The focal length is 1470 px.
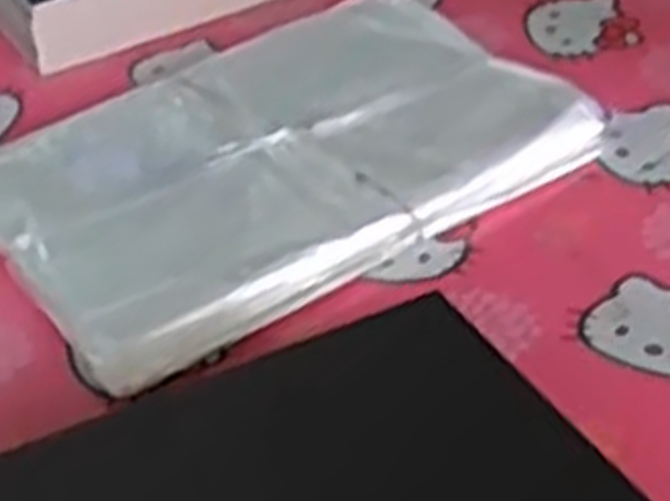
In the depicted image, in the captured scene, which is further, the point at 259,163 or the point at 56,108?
the point at 56,108

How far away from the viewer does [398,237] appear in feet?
2.58

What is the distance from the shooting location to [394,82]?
89.0cm

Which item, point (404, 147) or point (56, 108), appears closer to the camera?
point (404, 147)

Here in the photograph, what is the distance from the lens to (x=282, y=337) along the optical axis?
742 mm

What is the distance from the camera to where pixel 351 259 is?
0.77 meters

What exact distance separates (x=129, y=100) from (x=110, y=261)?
0.17 m

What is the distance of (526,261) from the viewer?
2.545 ft

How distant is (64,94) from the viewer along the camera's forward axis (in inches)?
38.15

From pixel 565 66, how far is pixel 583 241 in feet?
0.63

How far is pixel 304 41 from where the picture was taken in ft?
3.09

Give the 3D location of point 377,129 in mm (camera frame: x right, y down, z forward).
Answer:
(25, -70, 850)

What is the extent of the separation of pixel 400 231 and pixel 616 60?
24.1cm

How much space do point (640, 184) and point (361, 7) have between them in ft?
0.79

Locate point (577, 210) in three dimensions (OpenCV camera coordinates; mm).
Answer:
(135, -22, 813)

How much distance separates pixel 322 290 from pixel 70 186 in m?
0.17

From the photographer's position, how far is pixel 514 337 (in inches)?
28.44

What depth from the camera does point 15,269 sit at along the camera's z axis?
0.79m

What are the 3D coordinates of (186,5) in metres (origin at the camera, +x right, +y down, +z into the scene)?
(-0.104, -0.172, 1.031)

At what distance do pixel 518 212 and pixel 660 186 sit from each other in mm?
84
